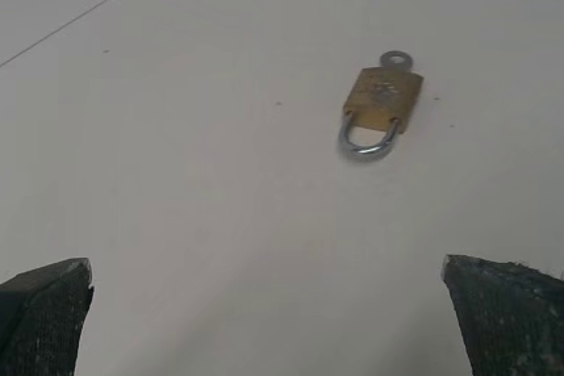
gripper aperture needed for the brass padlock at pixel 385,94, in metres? 0.024 m
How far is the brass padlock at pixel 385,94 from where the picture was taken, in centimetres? 19.1 cm
